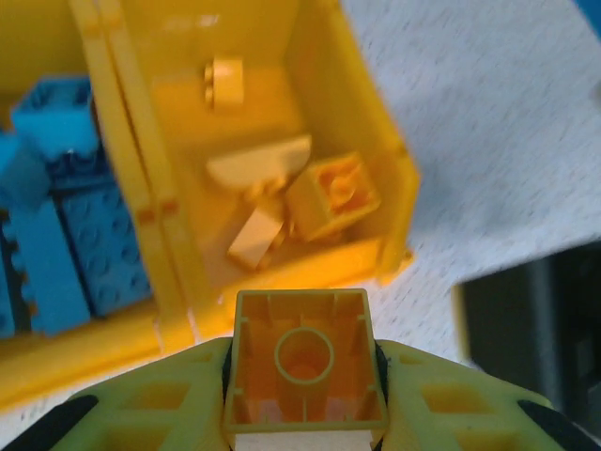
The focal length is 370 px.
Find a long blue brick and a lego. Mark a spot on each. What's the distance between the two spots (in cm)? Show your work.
Long blue brick: at (44, 258), depth ≈ 17.1 cm
Lego: at (332, 194), depth ≈ 19.1 cm
Offset across the image ≈ 14.1 cm
Depth offset = 19.1 - 17.1 = 2.0 cm
Straight-line distance = √(offset across the image² + depth offset²) = √(14.1² + 2.0²) = 14.2 cm
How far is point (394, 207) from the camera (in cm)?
19.1
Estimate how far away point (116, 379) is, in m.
0.069
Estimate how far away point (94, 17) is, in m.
0.160
